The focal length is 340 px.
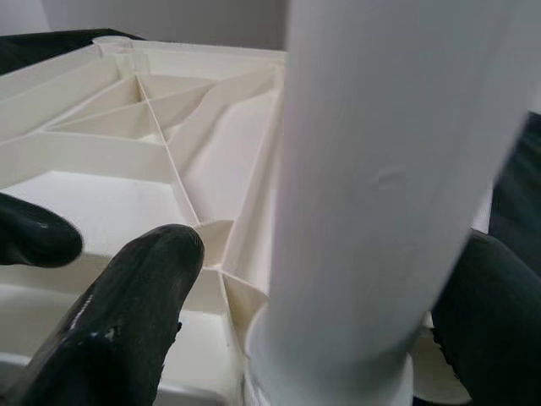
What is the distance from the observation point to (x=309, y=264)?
0.061 meters

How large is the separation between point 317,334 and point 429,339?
5.1 cm

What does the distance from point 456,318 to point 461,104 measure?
4.4 centimetres

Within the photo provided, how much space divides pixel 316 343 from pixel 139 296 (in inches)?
1.37

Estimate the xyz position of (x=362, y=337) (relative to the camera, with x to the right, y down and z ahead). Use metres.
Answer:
(0.017, 0.027, 0.065)

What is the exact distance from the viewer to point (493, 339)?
6.3cm

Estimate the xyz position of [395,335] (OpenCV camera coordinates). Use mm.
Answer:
(24, 27, 67)

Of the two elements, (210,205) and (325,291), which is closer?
(325,291)

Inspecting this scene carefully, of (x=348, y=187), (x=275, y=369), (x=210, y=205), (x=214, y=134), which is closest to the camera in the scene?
(x=348, y=187)

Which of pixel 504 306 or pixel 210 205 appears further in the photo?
pixel 210 205

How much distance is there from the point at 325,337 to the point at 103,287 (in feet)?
0.140

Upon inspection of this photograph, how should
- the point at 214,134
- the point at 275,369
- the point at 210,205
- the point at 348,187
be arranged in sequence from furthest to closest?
the point at 214,134
the point at 210,205
the point at 275,369
the point at 348,187

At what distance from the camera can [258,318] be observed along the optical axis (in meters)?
0.085

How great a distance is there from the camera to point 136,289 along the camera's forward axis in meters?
0.065

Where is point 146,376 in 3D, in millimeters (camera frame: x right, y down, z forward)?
(-23, 33, 62)

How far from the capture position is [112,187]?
271mm

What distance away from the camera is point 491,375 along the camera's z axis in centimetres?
6.3

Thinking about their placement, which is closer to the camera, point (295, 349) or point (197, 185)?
point (295, 349)

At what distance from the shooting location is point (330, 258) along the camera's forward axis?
0.191ft

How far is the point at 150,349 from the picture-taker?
0.207 ft

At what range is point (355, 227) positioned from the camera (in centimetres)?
5.5

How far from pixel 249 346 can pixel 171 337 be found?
0.021m
